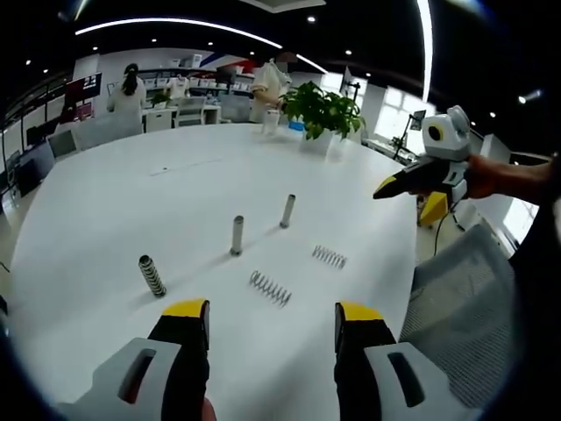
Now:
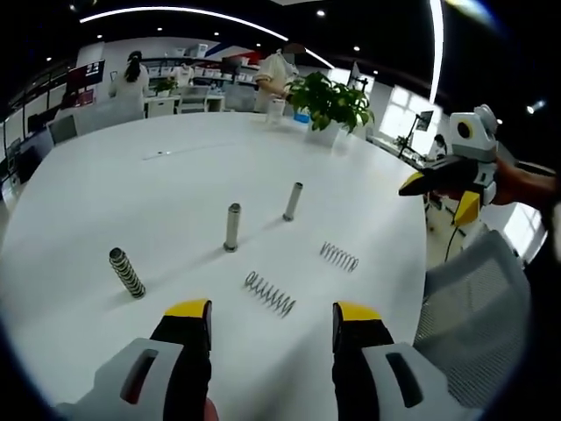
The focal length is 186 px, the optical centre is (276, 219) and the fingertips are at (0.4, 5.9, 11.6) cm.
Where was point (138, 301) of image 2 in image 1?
[160, 300]
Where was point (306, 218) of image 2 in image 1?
[300, 225]
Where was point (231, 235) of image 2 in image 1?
[236, 242]
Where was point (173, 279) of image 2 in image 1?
[189, 281]
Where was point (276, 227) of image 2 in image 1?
[274, 234]
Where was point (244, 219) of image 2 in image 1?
[247, 228]
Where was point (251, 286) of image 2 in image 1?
[254, 283]
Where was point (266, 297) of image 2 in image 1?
[267, 291]
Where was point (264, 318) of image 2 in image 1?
[266, 309]
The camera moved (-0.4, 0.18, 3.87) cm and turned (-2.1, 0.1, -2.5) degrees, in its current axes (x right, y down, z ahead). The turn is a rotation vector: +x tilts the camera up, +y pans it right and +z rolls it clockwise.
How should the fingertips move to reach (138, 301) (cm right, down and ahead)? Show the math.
Match in image 1: (160, 300)
Lens distortion: too large to triangulate
Depth ~ 12.5 cm
Right of the camera ~ -12.8 cm
Down from the camera ~ 7.7 cm
From the fingertips = (right, down, depth) - fingertips = (-12.8, 7.7, 12.5) - (0.4, 5.9, 11.6) = (-13.2, 1.8, 0.9) cm
Would the fingertips close on that exact spot? no
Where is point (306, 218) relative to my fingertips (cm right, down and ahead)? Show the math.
Match in image 1: (300, 225)
Lens distortion: small
With the camera's turn undone = (300, 225) rotated by (2.1, -0.1, 2.5) degrees = (300, 219)
Shift in x = 300 - 306 = -6 px, too small to triangulate
Depth ~ 28.8 cm
Right of the camera ~ 4.7 cm
Down from the camera ~ 0.0 cm
From the fingertips = (right, down, depth) - fingertips = (4.7, 0.0, 28.8) - (0.4, 5.9, 11.6) = (4.3, -5.9, 17.2) cm
Would the fingertips close on that exact spot? no
